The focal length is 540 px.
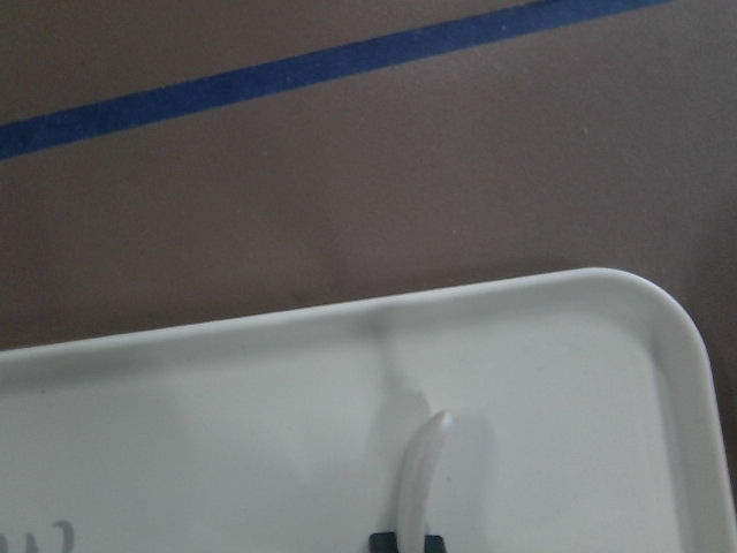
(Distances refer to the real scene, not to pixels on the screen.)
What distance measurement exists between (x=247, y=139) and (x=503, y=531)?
140mm

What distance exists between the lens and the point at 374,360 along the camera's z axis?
159 millimetres

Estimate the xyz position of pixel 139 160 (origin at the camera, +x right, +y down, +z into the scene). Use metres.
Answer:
(-0.068, -0.036, 0.160)

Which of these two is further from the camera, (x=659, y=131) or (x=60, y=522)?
(x=659, y=131)

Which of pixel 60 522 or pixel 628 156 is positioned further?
pixel 628 156

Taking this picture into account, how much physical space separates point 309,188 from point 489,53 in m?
0.07

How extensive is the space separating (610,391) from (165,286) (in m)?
0.14

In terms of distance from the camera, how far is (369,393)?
0.16m

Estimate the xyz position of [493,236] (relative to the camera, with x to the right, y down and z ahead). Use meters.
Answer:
(0.039, -0.013, 0.167)

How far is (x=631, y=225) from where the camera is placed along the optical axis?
17.0 centimetres

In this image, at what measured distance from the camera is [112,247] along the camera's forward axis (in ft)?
0.52

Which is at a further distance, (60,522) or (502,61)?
(502,61)

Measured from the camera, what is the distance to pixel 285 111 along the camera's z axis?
0.17m

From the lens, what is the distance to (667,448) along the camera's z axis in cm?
16.3

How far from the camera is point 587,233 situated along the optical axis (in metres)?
0.17

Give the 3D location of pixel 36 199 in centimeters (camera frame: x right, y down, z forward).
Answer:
(-9.8, -2.3, 15.7)

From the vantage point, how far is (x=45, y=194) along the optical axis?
0.516 ft

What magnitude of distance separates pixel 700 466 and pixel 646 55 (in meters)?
0.13

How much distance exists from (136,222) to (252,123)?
0.05m

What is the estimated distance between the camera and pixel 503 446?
0.527ft

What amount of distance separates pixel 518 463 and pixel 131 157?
148 millimetres
